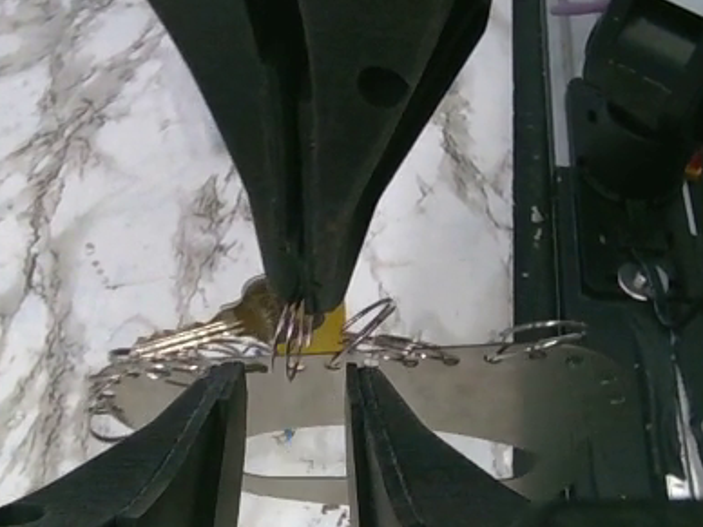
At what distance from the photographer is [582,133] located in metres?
0.508

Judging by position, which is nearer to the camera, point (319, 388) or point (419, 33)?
point (419, 33)

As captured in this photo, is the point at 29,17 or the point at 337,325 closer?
the point at 337,325

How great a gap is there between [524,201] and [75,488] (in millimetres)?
440

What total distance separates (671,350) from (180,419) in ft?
1.230

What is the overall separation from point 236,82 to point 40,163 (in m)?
0.445

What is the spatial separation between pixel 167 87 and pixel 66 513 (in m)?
0.526

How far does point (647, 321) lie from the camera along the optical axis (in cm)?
42.9

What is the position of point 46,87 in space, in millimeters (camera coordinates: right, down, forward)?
(-242, -139, 559)

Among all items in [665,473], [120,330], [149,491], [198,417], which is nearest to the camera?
[149,491]

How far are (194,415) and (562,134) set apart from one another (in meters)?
0.471

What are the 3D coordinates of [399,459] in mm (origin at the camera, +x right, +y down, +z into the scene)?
(6, 26, 93)

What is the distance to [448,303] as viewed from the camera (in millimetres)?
438

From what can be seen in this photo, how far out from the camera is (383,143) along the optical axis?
12.2 centimetres

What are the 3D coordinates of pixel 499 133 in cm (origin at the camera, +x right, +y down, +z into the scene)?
(10.8, -9.5, 52.9)

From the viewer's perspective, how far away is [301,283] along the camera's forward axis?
16.5 cm

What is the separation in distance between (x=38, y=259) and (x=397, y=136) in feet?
1.267

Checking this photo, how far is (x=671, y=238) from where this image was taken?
1.509 ft

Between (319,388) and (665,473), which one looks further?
(665,473)

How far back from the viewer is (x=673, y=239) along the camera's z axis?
46.0 centimetres

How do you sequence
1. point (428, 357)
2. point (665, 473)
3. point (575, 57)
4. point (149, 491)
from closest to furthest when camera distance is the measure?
point (149, 491) → point (428, 357) → point (665, 473) → point (575, 57)

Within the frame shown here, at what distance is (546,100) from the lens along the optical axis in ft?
1.813

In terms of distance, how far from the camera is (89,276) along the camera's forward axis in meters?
0.447
